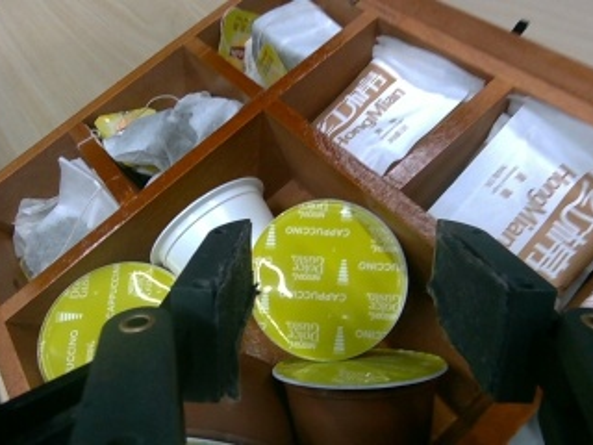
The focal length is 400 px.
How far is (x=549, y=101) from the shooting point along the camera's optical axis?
0.127 metres

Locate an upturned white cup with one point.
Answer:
(215, 223)

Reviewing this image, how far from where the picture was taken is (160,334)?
0.062 meters

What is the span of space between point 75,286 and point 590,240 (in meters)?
0.171

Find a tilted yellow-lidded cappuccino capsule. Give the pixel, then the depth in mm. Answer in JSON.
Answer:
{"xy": [330, 279], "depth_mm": 129}

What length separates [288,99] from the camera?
0.524 ft

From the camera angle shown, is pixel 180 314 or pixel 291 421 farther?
pixel 291 421

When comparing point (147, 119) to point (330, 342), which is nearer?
point (330, 342)

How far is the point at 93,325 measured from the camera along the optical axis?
0.141m

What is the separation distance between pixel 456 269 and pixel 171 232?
0.327 ft

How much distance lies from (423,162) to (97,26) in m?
0.286

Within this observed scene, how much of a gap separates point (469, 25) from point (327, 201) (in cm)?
9.2

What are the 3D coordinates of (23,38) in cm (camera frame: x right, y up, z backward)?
(-21.4, 14.4, -31.9)

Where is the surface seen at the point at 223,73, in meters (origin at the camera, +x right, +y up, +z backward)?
(-0.030, 0.062, -0.168)

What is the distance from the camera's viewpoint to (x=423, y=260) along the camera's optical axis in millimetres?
127

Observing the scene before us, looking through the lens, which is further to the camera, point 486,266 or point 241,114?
point 241,114

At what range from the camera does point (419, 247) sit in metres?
0.124

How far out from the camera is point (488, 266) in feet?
0.236

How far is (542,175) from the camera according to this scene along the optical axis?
5.03 inches
